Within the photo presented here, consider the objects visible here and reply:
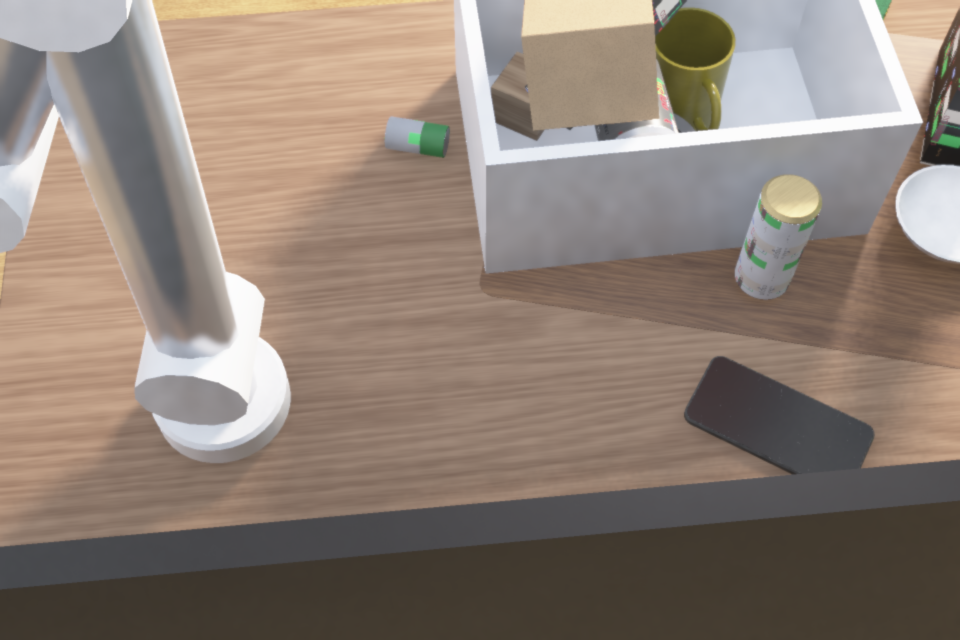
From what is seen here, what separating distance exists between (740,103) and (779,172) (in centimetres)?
21.2

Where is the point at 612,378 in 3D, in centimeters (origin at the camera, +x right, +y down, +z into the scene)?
(12.2, 5.4, 110.3)

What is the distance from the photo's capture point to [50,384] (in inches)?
43.34

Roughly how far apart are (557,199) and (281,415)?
0.311 m

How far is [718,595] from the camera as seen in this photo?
0.644 metres

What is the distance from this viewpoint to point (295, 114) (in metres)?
1.262

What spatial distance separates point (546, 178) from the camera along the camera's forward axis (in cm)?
104.0

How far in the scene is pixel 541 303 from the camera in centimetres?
114.3

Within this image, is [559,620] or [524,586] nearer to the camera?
[524,586]

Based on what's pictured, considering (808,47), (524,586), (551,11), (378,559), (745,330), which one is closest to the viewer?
(378,559)

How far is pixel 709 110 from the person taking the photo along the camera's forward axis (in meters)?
1.214

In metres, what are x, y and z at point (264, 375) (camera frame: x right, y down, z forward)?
(-0.192, 0.049, 1.066)

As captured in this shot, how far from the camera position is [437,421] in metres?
1.081

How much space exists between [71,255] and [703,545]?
0.805 m

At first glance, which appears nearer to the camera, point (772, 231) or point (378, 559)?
point (378, 559)

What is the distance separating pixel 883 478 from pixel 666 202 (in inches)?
22.33

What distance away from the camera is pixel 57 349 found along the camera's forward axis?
44.07 inches
